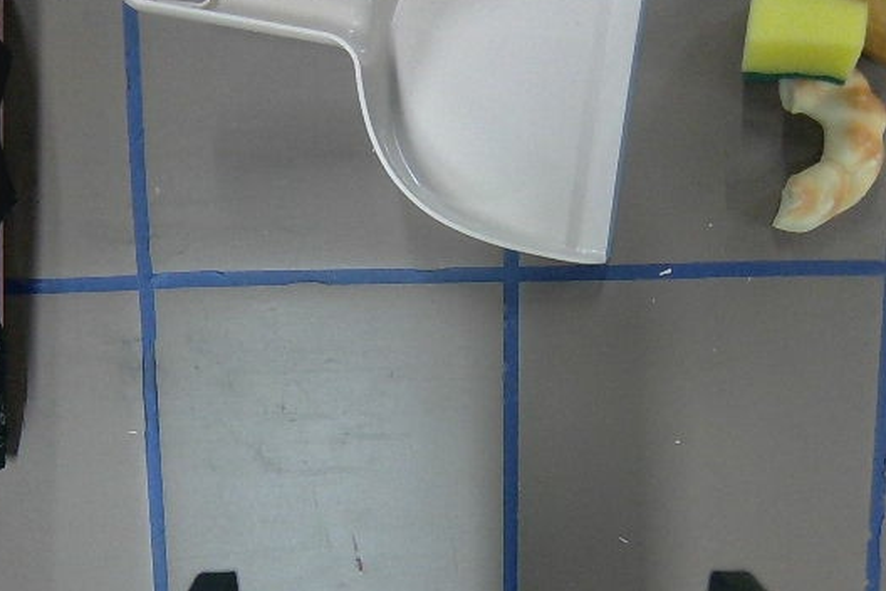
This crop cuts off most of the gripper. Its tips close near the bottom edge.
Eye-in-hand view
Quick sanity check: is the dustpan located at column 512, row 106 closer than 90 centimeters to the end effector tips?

yep

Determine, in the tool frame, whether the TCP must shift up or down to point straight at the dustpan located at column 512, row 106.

up

